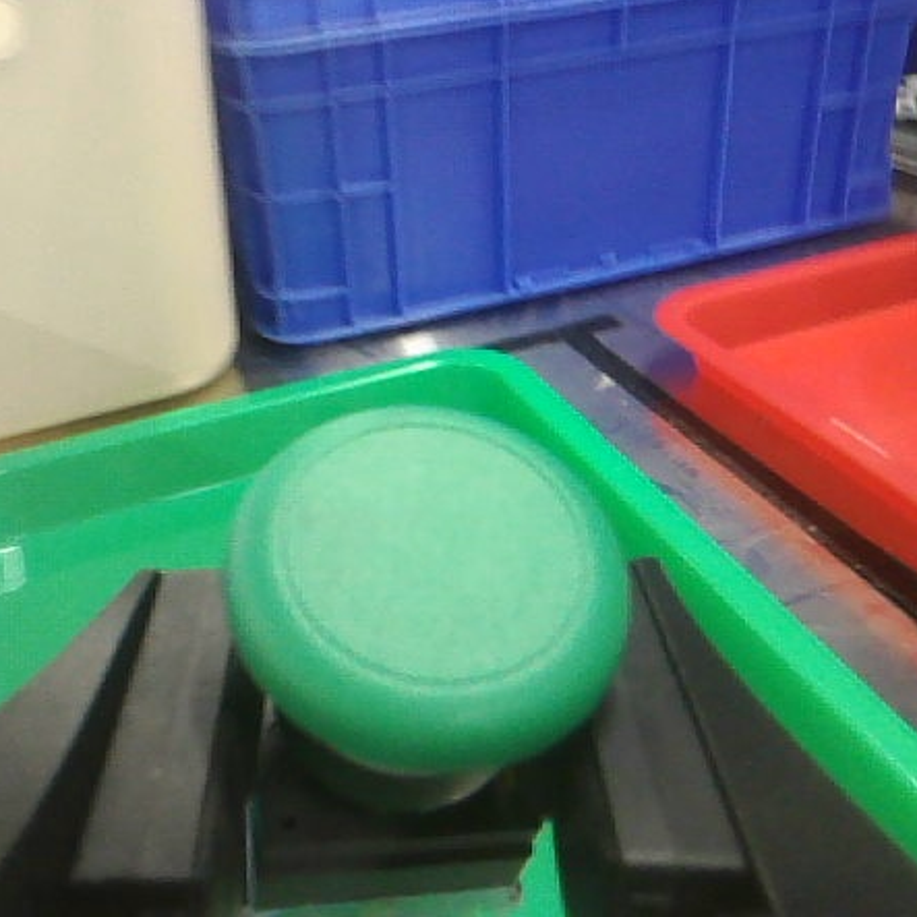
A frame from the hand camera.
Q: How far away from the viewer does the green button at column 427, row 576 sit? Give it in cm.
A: roughly 9.0 cm
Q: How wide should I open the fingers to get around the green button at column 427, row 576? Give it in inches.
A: roughly 1.4 in
